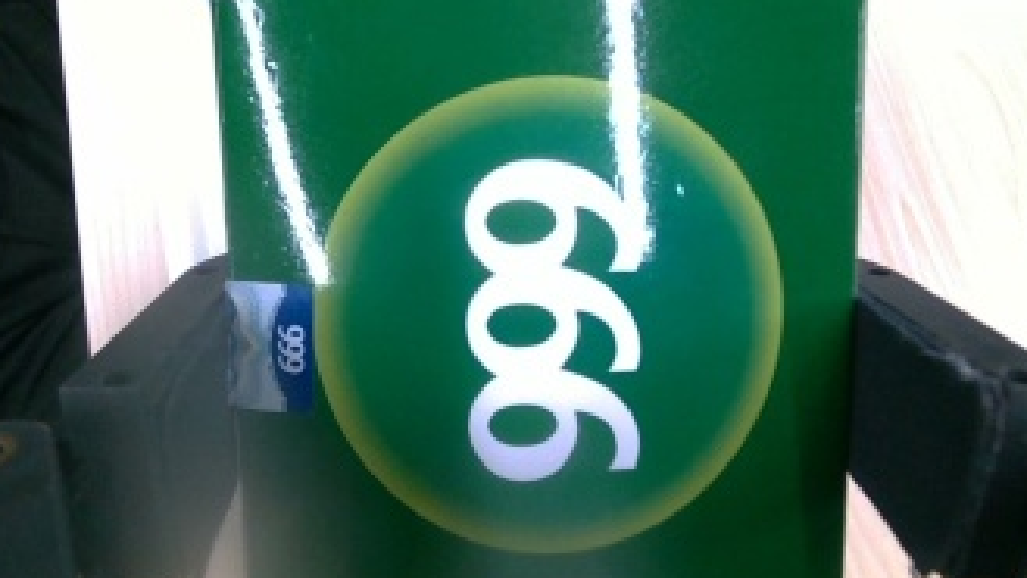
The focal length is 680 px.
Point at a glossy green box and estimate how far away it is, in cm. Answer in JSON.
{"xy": [541, 117], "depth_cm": 7.6}
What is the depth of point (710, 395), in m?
0.080
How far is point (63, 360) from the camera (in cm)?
38.6
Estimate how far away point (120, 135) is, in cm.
34.1
